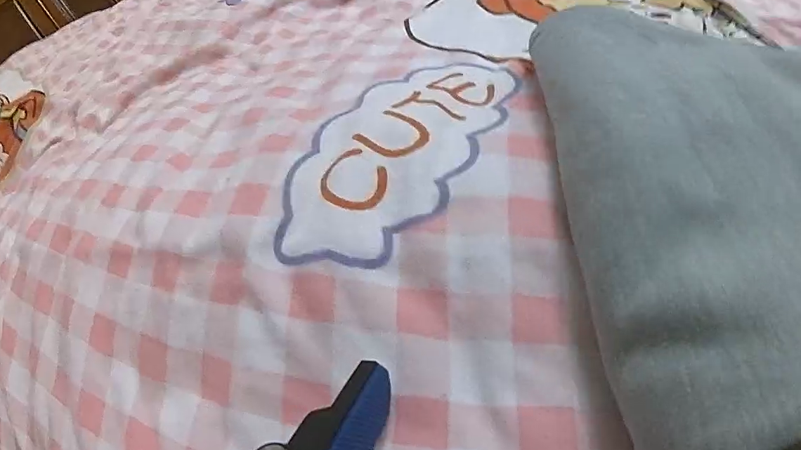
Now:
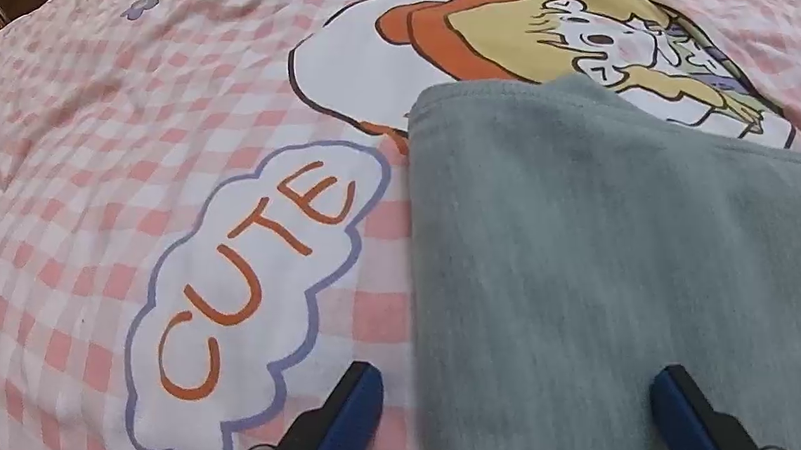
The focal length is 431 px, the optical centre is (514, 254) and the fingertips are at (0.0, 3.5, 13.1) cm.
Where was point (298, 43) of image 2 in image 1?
[406, 18]
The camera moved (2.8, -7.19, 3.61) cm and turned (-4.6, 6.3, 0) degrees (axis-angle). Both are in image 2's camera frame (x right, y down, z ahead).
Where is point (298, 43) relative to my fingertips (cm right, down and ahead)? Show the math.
In image 1: (406, 18)
Lens distortion: significant, but it mostly cancels in the depth
With the camera's turn undone = (406, 18) rotated by (4.6, -6.3, 0) degrees = (347, -39)
Parallax in y = -39 - 43 = -82 px
Pixels from centre = -39 - 254 = -293 px
Depth = (focal length × move down - pixels from centre × move ahead) / parallax = (431 × (-7.19) - (-293) × 3.61) / (-82) = (-3098.89 - (-1057.73)) / (-82) = -2041.16 / (-82) = 24.9 cm
Right of the camera ≈ -15.2 cm
Down from the camera ≈ -14.9 cm
From the fingertips = (right, down, depth) - fingertips = (-15.2, -14.9, 24.9) - (0.0, 3.5, 13.1) = (-15.2, -18.4, 11.8) cm
Would the fingertips close on that exact spot? no
